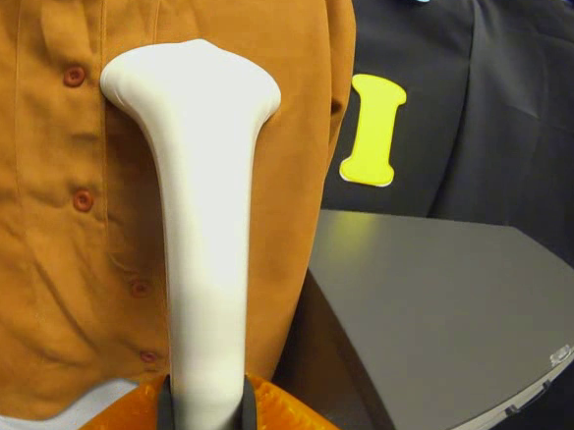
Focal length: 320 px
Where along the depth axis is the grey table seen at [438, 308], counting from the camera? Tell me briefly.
About 23.2cm from the camera.
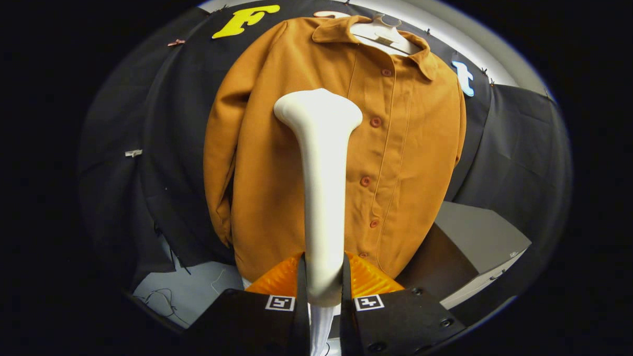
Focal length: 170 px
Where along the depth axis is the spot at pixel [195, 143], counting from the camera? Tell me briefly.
About 57.3cm from the camera.
